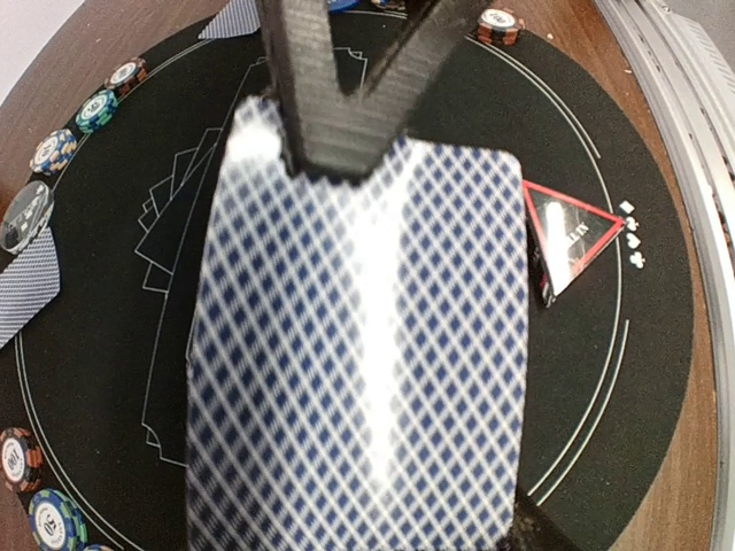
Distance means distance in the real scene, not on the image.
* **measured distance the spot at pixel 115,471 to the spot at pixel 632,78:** 42.5 cm
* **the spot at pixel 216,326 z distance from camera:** 6.2 cm
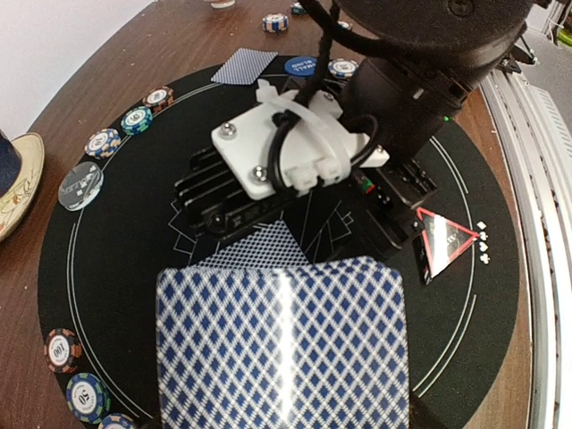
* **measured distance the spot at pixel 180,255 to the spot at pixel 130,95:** 27.9 cm
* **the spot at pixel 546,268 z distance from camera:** 21.4 cm
